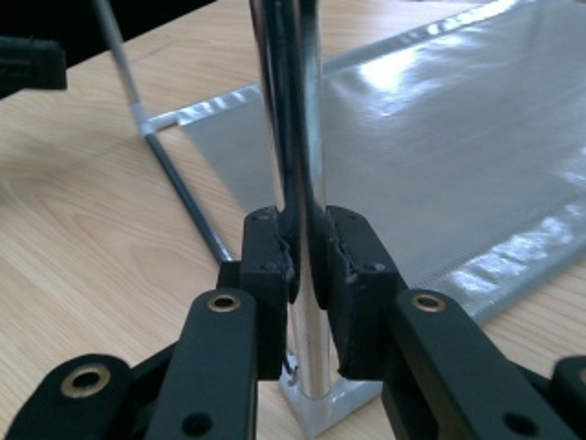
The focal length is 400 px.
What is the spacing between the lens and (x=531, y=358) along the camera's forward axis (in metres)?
0.16

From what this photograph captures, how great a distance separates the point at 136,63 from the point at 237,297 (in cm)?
45.6

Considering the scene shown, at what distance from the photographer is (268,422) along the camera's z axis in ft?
0.47

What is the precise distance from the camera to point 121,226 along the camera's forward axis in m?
0.24

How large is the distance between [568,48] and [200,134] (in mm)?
320

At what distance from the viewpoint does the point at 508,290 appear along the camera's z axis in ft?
0.59

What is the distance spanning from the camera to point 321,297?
92 mm

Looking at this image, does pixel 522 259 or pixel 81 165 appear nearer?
pixel 522 259

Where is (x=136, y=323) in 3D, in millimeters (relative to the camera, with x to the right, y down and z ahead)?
(-74, 49, 184)

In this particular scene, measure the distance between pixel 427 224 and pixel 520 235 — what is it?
0.04 meters

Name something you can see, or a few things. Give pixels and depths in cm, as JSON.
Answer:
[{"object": "shiny upright post", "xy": [290, 110], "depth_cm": 7.2}]

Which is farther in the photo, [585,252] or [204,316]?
[585,252]

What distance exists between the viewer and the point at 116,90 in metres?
0.39

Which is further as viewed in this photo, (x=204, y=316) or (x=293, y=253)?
(x=293, y=253)

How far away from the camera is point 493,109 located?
291mm

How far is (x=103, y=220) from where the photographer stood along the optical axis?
24.3 centimetres

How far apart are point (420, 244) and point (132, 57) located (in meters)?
0.42

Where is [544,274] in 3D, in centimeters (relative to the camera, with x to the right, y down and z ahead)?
(11.2, 2.4, 18.3)
